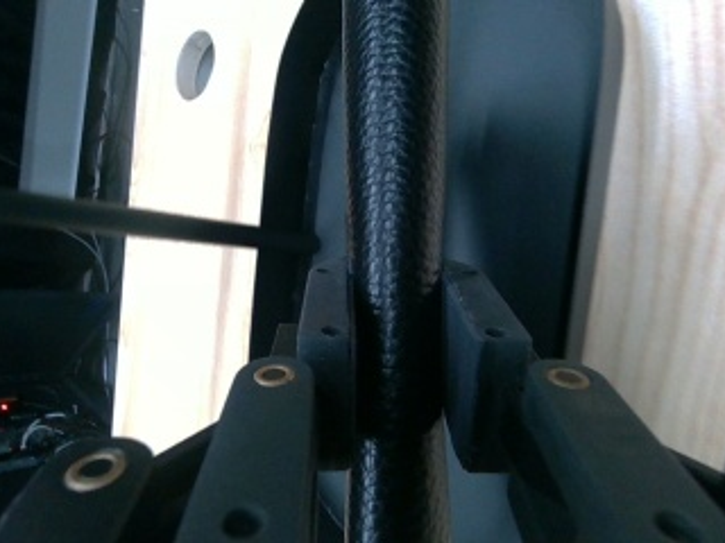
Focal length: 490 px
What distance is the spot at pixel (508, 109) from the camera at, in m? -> 0.205
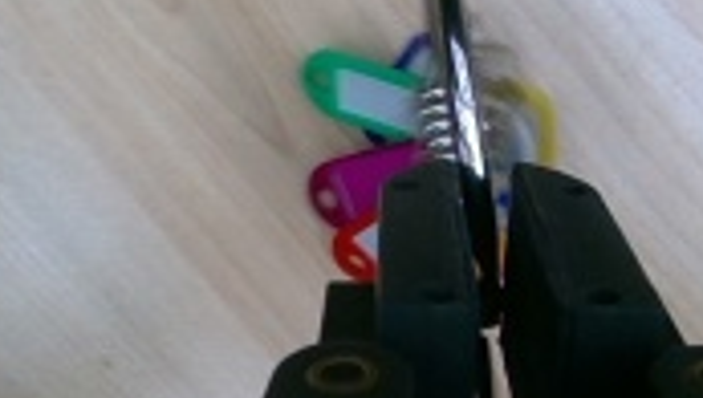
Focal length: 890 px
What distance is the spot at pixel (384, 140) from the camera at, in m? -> 0.256
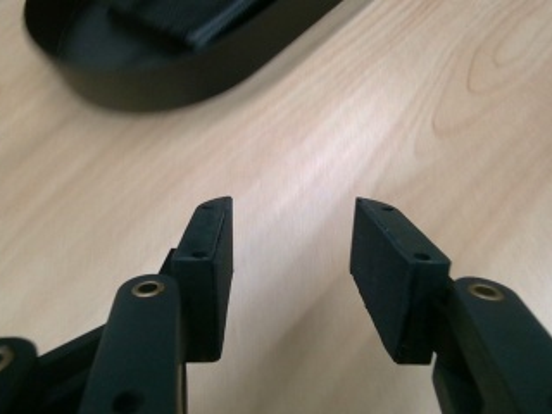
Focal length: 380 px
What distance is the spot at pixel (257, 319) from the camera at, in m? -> 0.140
